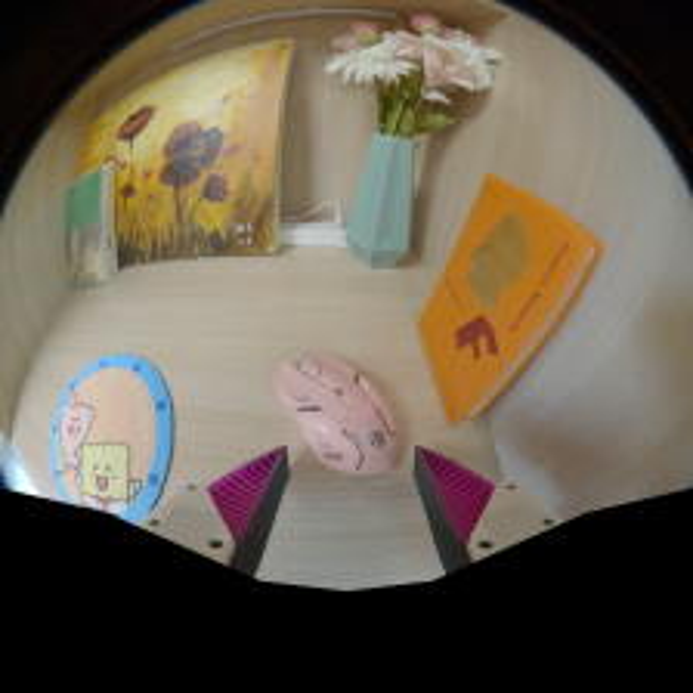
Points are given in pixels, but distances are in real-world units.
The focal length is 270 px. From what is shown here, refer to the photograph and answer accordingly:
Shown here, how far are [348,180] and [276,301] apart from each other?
0.267m

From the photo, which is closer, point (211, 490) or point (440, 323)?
point (211, 490)

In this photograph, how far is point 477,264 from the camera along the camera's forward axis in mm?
194

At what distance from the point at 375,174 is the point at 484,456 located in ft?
1.112

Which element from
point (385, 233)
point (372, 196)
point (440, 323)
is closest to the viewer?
point (440, 323)

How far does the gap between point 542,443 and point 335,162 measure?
484 millimetres

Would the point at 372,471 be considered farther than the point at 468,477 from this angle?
Yes

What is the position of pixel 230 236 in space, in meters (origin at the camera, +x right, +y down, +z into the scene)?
(-0.180, -0.168, 0.366)

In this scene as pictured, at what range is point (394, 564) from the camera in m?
0.140

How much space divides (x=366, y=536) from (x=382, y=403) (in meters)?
0.103

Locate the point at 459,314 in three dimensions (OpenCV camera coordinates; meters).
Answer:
(0.098, -0.028, 0.222)

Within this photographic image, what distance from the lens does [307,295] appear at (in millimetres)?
337

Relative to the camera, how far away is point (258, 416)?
0.218 m

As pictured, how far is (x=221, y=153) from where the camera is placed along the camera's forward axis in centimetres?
28.6

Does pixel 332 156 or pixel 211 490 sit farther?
pixel 332 156

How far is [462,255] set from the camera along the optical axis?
0.714 feet

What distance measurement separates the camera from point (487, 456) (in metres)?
0.206

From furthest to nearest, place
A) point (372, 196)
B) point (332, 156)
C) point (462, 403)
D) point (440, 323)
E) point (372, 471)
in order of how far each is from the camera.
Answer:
1. point (332, 156)
2. point (372, 196)
3. point (440, 323)
4. point (462, 403)
5. point (372, 471)

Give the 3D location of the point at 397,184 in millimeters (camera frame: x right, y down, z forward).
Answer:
(64, -205, 295)

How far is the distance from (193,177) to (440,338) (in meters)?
0.414

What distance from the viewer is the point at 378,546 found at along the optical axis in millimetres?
151

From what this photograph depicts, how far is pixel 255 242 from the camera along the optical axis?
37.6 cm

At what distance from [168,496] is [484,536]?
0.215 metres
